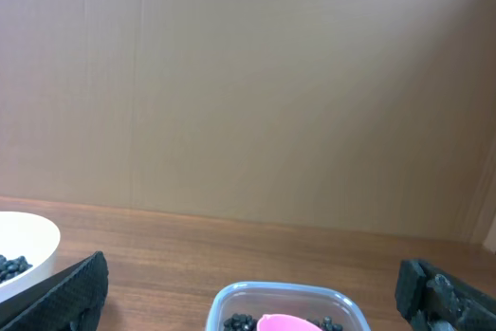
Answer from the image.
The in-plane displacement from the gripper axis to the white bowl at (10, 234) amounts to 12.1 inches left and 6.7 inches down.
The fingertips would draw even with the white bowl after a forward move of 9.1 inches.
